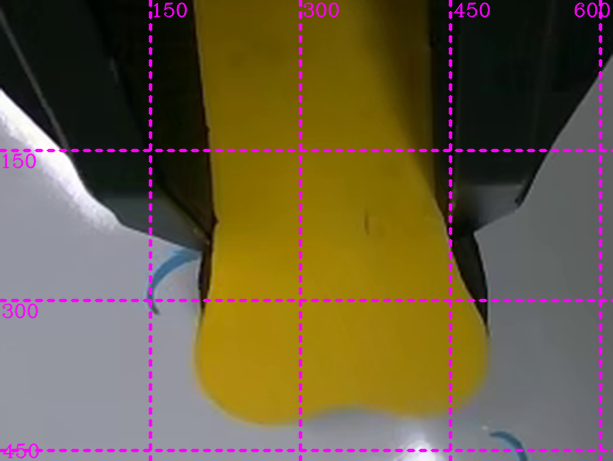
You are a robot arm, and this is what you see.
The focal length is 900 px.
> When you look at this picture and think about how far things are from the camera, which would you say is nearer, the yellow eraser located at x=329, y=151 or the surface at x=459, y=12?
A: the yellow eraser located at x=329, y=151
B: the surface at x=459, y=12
B
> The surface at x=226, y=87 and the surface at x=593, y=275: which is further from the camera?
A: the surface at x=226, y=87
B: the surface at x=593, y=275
B
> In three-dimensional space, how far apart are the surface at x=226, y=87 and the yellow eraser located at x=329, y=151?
0.5 inches
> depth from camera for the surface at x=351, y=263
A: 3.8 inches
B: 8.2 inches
A
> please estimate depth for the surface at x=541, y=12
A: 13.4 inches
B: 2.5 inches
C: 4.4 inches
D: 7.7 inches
B
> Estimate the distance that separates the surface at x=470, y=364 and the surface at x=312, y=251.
0.8 inches
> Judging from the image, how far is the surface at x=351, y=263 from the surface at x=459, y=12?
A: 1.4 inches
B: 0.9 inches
A
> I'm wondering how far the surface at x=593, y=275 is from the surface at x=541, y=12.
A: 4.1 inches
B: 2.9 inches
B
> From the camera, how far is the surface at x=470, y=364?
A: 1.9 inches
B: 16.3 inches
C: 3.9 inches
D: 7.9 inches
C
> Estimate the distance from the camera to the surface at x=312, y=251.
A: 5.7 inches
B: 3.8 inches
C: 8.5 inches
B
